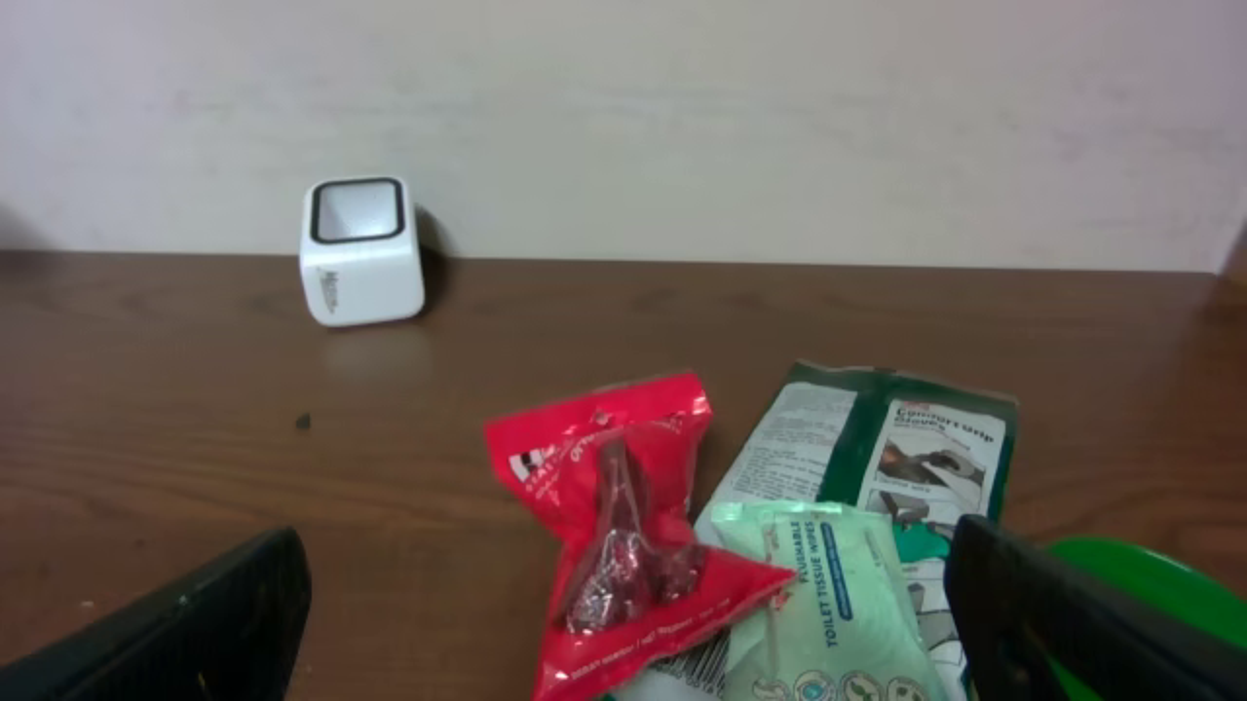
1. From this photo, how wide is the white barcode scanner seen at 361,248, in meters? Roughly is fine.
0.09 m.
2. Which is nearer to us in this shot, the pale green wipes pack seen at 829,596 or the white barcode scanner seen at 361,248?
The pale green wipes pack.
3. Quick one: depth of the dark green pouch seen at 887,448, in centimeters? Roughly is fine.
33 cm.
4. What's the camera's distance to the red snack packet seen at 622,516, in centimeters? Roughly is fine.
25 cm.
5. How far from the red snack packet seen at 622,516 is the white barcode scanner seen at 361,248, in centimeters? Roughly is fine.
33 cm.
